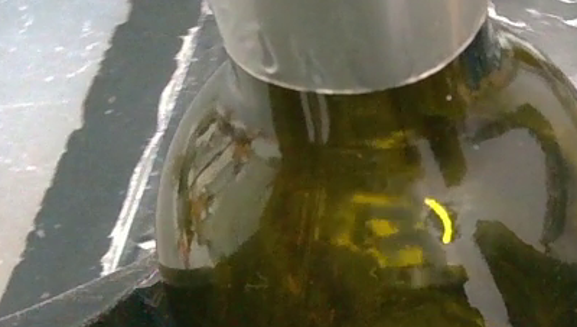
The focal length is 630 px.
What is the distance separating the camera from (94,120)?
1.361ft

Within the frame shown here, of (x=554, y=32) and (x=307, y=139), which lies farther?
(x=554, y=32)

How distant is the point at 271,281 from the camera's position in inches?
3.33

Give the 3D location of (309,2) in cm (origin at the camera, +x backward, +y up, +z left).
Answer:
(-6.5, 1.7, -0.2)

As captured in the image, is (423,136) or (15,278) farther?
(15,278)

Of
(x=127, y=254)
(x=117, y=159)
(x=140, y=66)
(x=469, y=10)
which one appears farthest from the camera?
(x=140, y=66)

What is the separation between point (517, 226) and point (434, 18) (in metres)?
0.031

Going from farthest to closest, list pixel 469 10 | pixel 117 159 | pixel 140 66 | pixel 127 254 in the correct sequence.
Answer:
pixel 140 66 → pixel 117 159 → pixel 127 254 → pixel 469 10

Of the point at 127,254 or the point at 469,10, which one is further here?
the point at 127,254

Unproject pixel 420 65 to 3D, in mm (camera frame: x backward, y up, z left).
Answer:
(-70, 11, -15)

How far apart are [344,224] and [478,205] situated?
1.7 centimetres

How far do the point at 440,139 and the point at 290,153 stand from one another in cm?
1.9

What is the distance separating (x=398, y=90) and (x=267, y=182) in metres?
0.022

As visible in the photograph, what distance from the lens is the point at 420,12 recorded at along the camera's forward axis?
2.60 inches

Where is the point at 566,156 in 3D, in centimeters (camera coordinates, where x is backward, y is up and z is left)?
(-8.4, 0.1, -3.9)

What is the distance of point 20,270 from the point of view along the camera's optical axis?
380mm

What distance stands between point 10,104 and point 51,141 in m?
0.043

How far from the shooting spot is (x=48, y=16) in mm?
459

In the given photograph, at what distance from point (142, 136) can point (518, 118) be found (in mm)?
344

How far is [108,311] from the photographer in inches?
3.68

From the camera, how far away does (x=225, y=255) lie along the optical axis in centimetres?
8.9

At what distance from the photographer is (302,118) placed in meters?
0.075

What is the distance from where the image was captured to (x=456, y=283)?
0.079 meters
